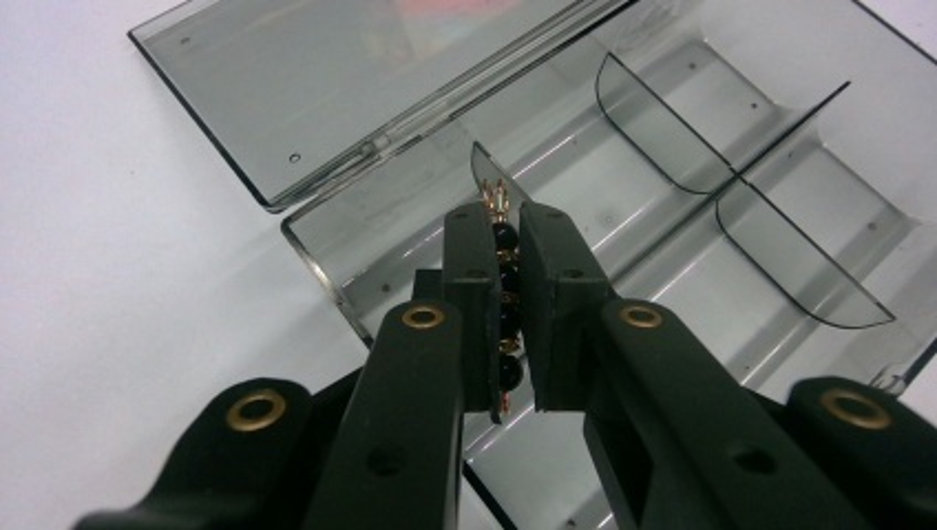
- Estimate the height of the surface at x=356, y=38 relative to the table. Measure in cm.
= 0.0
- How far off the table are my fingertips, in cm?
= 4.7
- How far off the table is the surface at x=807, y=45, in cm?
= 2.6
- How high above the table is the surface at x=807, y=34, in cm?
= 2.9
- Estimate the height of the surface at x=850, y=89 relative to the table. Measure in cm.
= 2.4
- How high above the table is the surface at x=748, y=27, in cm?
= 1.8
